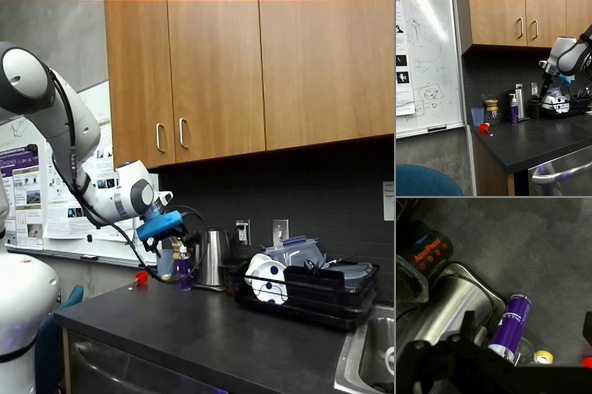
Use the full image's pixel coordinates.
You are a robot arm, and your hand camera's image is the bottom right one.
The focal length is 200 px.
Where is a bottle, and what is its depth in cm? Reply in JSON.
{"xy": [512, 321], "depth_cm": 36.4}
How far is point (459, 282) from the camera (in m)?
0.425
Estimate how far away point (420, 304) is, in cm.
41.6
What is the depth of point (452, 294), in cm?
40.7
